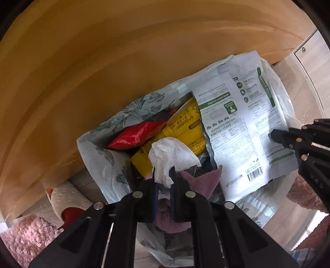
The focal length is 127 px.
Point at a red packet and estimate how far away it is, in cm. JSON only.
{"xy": [134, 134], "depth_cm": 12.2}
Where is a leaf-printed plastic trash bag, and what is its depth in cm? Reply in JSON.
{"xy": [93, 148], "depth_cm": 11.6}
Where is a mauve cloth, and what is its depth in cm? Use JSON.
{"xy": [204, 181], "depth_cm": 9.7}
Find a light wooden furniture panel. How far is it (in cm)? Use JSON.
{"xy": [103, 61], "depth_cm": 5.8}
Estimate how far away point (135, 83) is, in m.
0.093
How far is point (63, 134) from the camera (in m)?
0.092
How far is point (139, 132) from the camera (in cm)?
12.2
